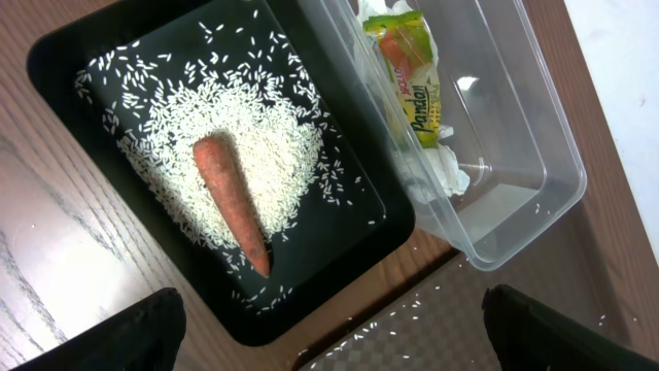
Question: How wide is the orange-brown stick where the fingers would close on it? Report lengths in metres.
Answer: 0.02 metres

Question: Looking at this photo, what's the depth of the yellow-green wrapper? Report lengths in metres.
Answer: 0.29 metres

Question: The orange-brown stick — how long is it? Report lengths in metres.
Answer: 0.12 metres

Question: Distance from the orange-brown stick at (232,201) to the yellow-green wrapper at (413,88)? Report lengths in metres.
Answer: 0.18 metres

